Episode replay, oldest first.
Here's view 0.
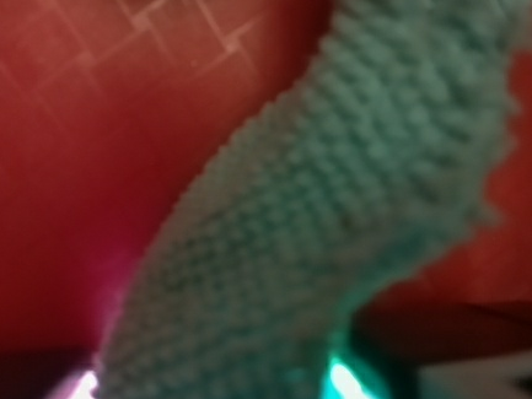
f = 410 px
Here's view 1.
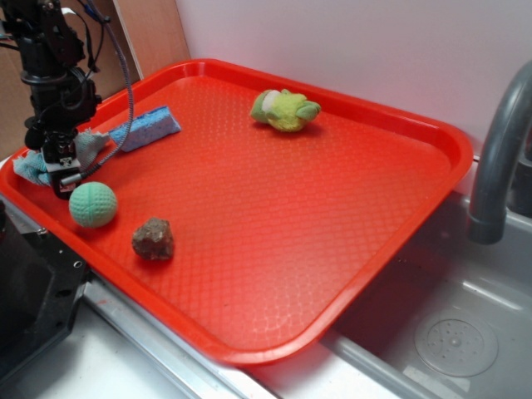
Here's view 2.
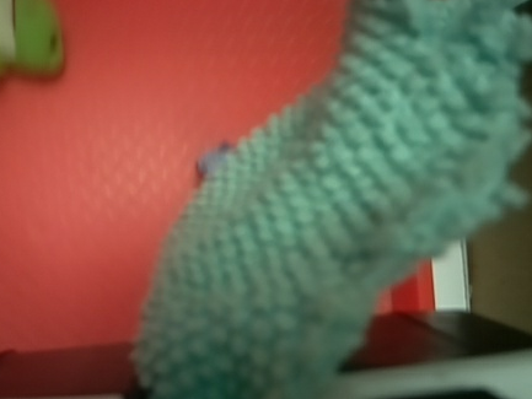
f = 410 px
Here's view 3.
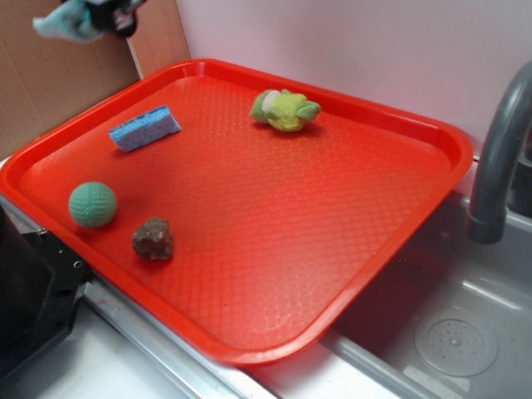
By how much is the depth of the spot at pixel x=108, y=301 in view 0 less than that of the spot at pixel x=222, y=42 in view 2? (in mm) 152 mm
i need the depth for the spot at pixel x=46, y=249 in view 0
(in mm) about 54 mm
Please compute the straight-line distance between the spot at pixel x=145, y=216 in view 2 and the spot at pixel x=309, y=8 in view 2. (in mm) about 141 mm
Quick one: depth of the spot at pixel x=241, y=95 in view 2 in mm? about 211 mm
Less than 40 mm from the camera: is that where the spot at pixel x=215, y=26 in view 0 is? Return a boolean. false
